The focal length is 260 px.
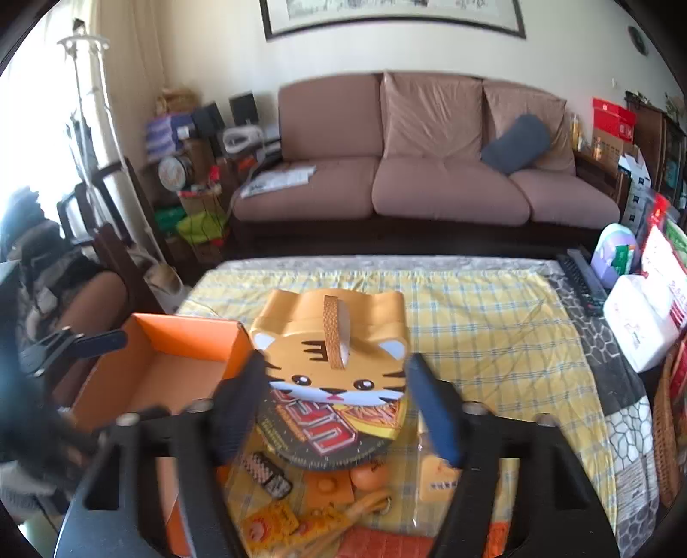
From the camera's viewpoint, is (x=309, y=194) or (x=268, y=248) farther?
(x=268, y=248)

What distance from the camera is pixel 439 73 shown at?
1019mm

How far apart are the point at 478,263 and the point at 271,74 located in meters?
1.67

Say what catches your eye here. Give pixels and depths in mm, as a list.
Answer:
- round black noodle bowl (326,438): 229 mm

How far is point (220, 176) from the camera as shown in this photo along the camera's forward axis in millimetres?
1025

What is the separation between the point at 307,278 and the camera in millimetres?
511

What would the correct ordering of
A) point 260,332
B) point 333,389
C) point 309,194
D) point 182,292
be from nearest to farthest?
1. point 260,332
2. point 333,389
3. point 309,194
4. point 182,292

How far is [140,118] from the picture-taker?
45.19 inches

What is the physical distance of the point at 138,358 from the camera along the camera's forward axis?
1.152 ft

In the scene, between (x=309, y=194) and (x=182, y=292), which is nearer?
(x=309, y=194)

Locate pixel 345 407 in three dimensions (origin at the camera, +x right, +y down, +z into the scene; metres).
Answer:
(0.008, 0.127, 0.254)

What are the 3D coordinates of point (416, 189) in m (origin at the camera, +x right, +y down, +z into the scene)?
(0.288, -0.349, 0.891)

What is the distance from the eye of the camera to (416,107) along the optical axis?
1.06m

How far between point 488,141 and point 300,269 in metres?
1.27

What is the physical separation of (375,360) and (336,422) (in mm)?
98

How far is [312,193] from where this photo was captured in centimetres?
97.0

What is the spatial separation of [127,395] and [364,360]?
0.41m

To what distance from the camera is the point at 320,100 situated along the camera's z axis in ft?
4.03
